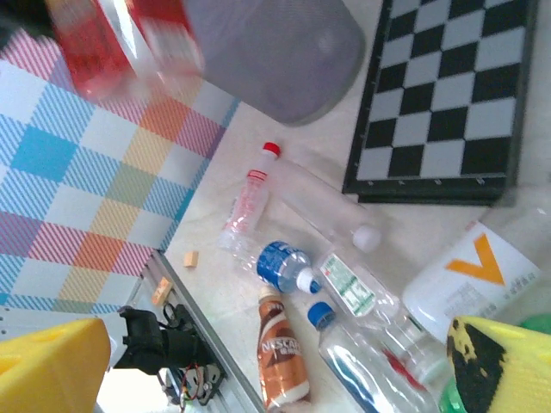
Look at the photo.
Q: What is the remaining forward travel for the fingers to reach the white bottle at x=333, y=214? In cm, please.
A: ~30.1 cm.
Q: Where is the brown bottle at x=284, y=379 vertically relative to where my hand is pointing, in the wrist camera image? In cm, please.
A: 28.1 cm down.
Q: Can you tell me the distance from the gripper's fingers to the green bottle at x=450, y=393? In cm, please.
A: ~26.4 cm.
Q: Tell me the along-axis distance from the gripper's tips to the brown bottle at x=284, y=379. In cm, please.
A: ~19.7 cm.
Q: For the next grasp on the brown bottle at x=284, y=379, shift left or shift right?
A: Right.
